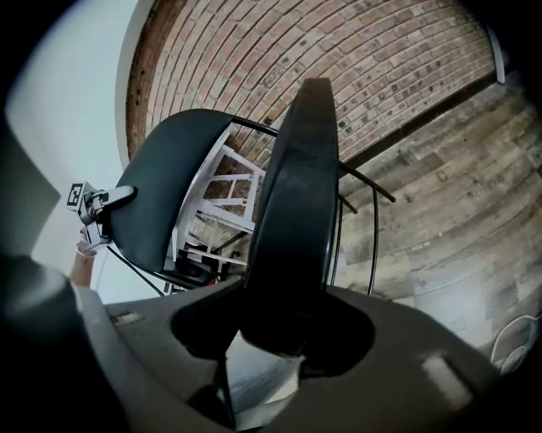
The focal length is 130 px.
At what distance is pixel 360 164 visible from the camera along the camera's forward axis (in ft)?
2.349

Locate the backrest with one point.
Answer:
[161, 195]

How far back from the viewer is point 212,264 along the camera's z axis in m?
1.187

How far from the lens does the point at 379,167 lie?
60.8 cm

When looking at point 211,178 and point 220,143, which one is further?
point 211,178

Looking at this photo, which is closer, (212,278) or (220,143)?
(220,143)

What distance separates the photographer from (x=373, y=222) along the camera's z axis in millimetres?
562

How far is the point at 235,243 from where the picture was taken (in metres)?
1.865

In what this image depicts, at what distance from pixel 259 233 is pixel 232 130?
747 millimetres

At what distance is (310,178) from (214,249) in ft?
8.584

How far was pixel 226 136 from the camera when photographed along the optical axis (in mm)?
582

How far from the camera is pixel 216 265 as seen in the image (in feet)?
4.010

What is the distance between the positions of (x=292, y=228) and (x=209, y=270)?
4.437ft

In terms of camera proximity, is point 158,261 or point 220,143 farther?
point 220,143

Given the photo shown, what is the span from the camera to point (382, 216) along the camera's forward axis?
1.745ft

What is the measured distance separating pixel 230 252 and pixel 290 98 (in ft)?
6.281

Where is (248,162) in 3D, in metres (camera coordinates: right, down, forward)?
(-0.132, -0.283, 0.643)

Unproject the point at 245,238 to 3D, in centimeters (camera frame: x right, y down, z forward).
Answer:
(-37.2, 29.5, 165.1)
